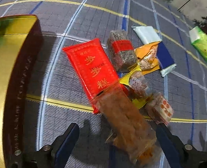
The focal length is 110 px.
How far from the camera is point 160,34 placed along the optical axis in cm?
25.2

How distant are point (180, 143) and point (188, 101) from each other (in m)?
0.204

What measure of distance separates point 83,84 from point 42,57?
81 mm

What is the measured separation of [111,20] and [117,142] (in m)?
0.230

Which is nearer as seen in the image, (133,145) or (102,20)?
(133,145)

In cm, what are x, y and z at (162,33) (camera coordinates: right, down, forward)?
(15.8, -14.5, 25.8)

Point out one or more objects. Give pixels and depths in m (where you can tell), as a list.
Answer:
- long clear brown snack [129,127]
- red packet [91,68]: 0.156 m
- blue-and-white packet [165,56]: 0.206 m
- red band [122,45]
- orange packet [148,56]: 0.167 m

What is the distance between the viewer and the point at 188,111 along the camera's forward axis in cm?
20.2

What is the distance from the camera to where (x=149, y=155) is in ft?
0.429

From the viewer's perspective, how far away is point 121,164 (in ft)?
0.447

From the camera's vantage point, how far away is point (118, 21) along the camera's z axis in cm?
22.0

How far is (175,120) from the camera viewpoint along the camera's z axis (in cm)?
18.5

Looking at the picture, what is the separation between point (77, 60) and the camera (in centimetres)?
15.5

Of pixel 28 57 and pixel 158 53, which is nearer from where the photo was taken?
pixel 28 57

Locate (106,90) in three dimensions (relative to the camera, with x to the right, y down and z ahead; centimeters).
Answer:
(0.4, 0.8, 14.0)

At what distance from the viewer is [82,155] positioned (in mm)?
129

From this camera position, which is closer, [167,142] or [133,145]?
[167,142]

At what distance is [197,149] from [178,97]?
0.167 m
